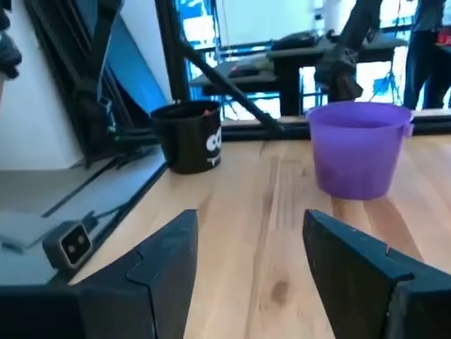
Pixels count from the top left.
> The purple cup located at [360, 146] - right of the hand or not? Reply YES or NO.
YES
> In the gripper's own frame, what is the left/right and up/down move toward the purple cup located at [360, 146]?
You'd move 0.165 metres right and 0.057 metres down.
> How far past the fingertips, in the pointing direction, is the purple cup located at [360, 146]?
Roughly 0.295 metres ahead of the tips.
